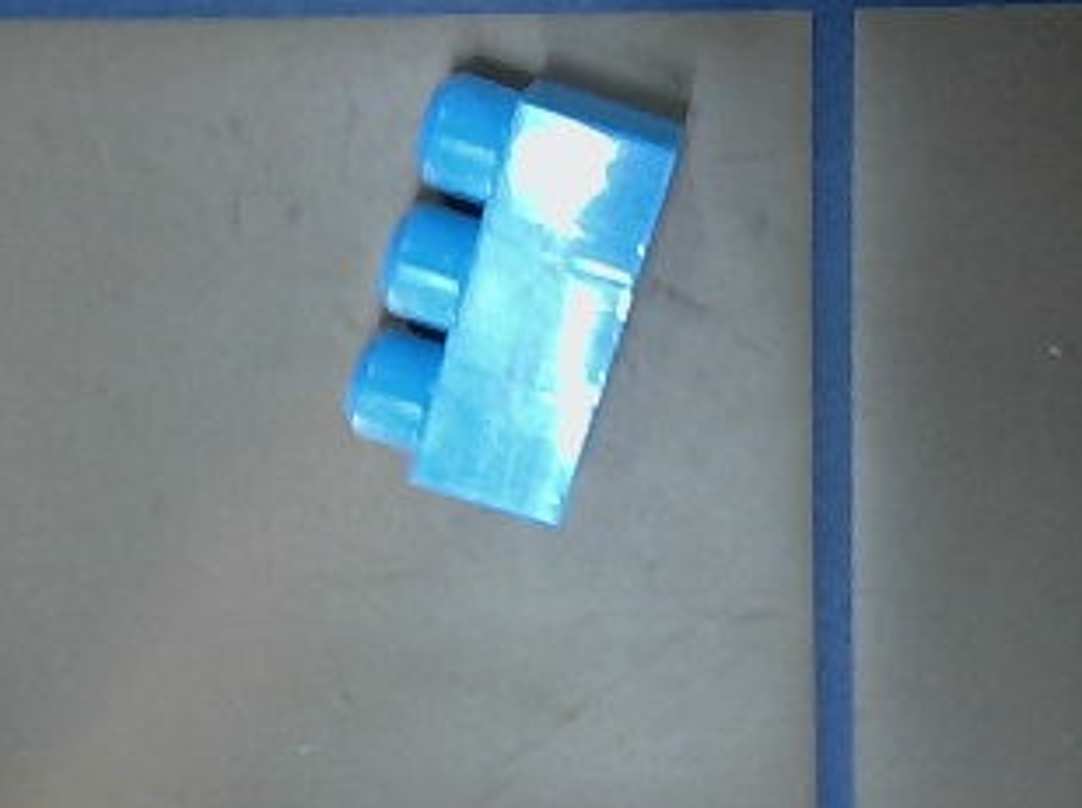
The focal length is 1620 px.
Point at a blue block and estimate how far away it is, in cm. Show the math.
Location: (555, 173)
Endpoints: (437, 491), (568, 88)
Apparent size = √((568 − 437)² + (491 − 88)²) = 424 px
Actual size ≈ 10.0 cm
Distance from the camera = focal length × actual size / apparent size = 1620 × 10.0 / 424 = 38.2 cm
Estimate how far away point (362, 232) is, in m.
0.399
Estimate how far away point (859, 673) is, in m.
0.424
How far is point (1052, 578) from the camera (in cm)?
41.5
